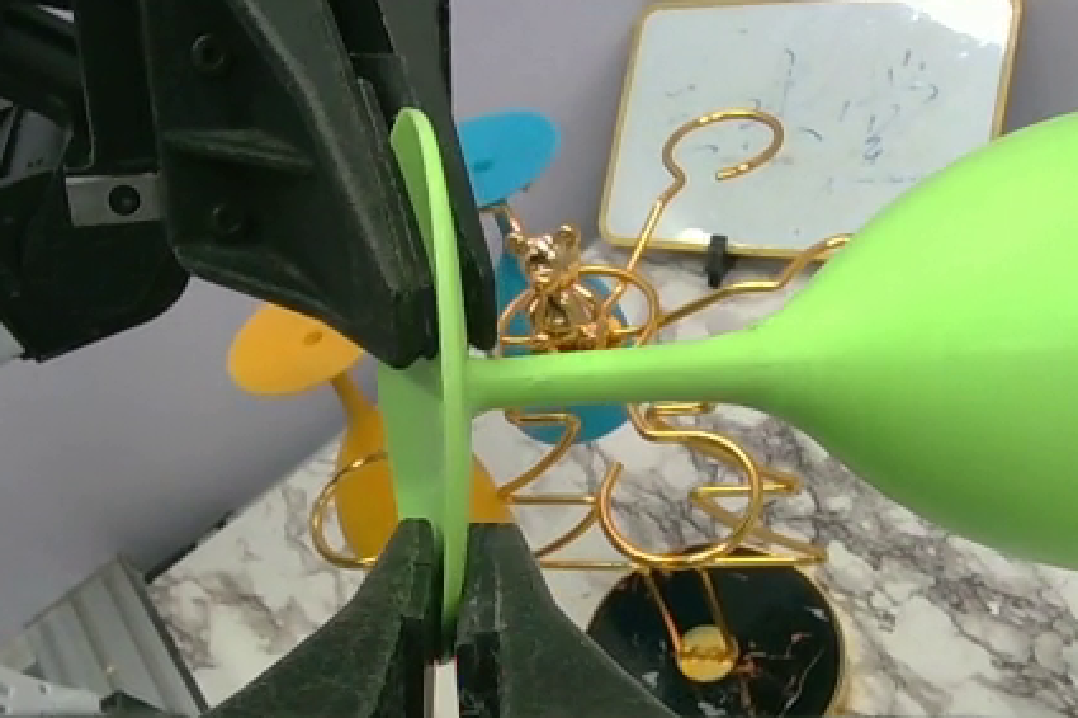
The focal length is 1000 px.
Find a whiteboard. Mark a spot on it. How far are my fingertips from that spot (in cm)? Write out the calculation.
Where the fingertips would meet: pixel (458, 538), depth ~ 14.9 cm
Whiteboard: pixel (886, 82), depth ~ 74.2 cm
Ahead = object depth - fingertip depth = 74.2 - 14.9 = 59.3 cm
Right of the fingertips ~ 29.2 cm
Down from the fingertips ~ -26.7 cm
Straight-line distance = sqrt(ahead**2 + right**2 + down**2) = sqrt(59.3**2 + 29.2**2 + (-26.7)**2) = 71.3 cm
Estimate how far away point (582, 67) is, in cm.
84.6
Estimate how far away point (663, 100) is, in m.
0.830
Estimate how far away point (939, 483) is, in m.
0.141
